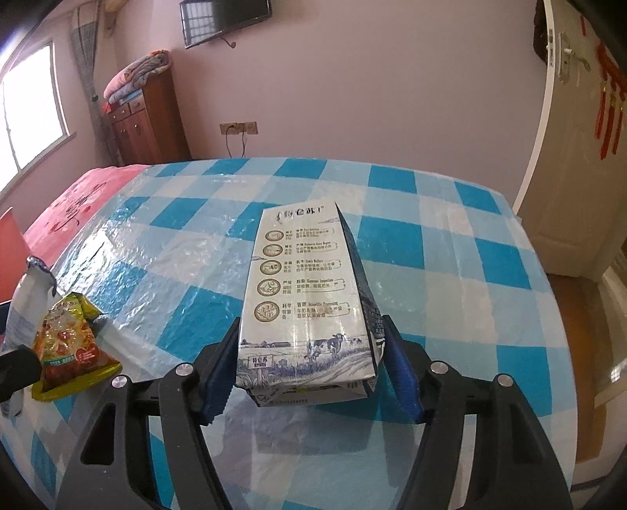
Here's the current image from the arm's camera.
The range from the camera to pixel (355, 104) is 1050 mm.
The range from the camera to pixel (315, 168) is 286 mm.
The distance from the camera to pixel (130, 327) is 140 mm.
